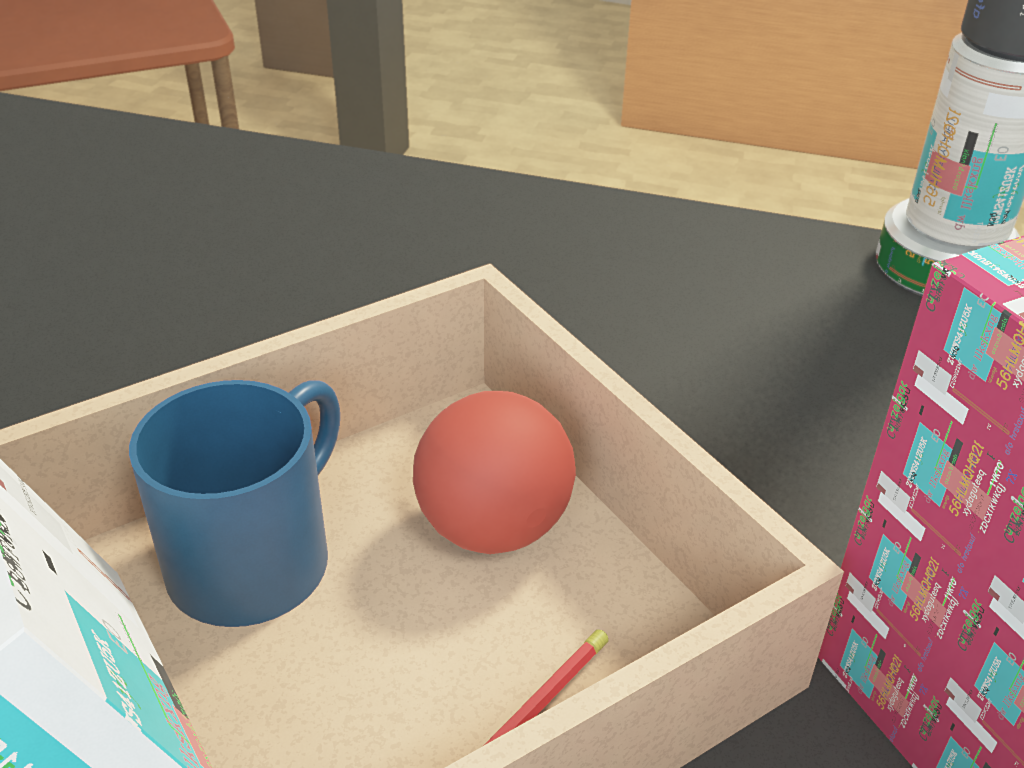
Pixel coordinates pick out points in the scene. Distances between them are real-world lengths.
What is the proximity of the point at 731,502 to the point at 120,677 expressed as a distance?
249 millimetres

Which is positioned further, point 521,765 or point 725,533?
point 725,533

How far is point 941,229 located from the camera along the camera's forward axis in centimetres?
68.9

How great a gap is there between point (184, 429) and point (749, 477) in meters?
0.287

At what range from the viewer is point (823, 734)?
461mm

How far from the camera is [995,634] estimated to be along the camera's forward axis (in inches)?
15.10

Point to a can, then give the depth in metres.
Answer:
(972, 152), 0.653 metres

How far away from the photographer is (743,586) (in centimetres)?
47.7

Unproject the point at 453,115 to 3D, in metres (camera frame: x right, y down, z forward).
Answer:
(-0.136, -0.622, 2.555)

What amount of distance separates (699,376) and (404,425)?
17.6cm

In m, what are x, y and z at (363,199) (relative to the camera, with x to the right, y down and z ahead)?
(-0.108, -0.134, 0.801)

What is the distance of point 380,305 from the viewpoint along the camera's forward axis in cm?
56.8

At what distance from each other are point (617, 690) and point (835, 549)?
199 millimetres

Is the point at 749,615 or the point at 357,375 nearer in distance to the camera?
the point at 749,615

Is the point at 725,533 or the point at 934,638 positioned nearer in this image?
the point at 934,638

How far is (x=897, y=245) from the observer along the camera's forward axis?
2.326 feet

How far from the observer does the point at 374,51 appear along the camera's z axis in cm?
215.5

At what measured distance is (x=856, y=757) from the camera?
453 mm
